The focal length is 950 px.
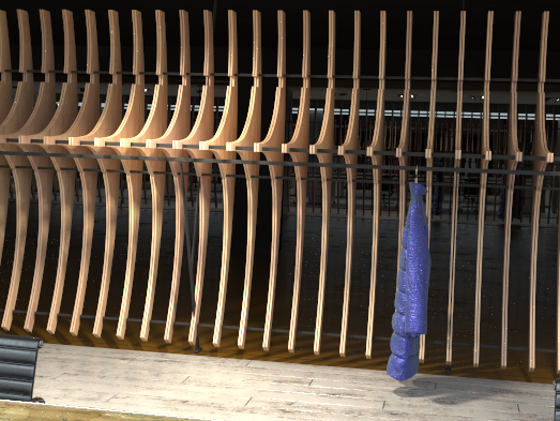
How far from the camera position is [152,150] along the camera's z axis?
691cm

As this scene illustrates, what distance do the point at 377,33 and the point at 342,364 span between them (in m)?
5.52

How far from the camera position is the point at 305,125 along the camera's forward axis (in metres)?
6.88

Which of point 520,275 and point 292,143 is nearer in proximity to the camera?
point 292,143

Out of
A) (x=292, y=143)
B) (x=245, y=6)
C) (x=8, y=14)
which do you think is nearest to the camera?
(x=292, y=143)

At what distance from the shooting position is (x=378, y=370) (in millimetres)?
6747

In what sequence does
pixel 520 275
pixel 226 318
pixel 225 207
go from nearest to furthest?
pixel 225 207, pixel 226 318, pixel 520 275

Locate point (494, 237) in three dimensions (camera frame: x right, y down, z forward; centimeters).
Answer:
(298, 37, 1337)

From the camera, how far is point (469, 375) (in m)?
6.70

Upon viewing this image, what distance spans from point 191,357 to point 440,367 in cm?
179

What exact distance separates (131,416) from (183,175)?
381cm

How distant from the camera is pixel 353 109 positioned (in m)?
6.69

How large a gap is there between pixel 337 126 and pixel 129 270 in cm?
702

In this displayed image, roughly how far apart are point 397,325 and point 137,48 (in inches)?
112

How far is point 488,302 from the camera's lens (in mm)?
9935

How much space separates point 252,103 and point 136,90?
2.96ft

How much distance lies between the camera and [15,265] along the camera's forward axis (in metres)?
7.27

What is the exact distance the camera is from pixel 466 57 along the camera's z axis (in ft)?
42.3

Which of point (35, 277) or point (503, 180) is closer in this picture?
point (35, 277)

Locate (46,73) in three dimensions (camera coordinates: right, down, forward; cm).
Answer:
(-179, -105, 720)

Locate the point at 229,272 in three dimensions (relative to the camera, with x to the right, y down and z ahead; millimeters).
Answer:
(-609, 747, 11460)

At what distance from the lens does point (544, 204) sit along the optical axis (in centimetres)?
1322

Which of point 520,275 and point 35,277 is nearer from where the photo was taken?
point 35,277
